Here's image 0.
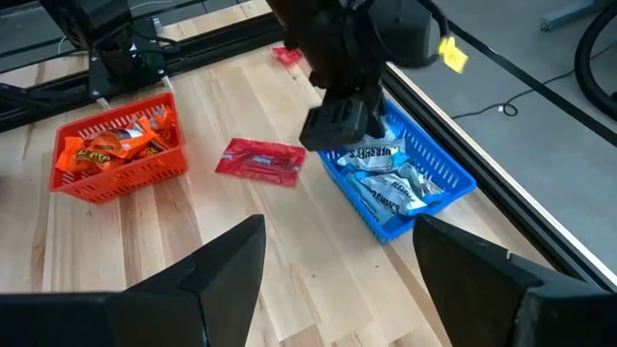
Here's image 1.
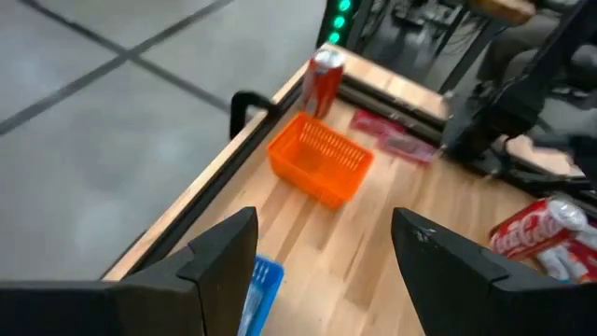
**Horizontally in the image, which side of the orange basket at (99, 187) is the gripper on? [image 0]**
right

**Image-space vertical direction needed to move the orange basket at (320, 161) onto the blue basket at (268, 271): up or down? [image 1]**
down

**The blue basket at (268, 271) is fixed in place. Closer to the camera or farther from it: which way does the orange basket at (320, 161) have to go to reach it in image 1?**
closer

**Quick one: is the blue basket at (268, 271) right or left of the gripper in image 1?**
left

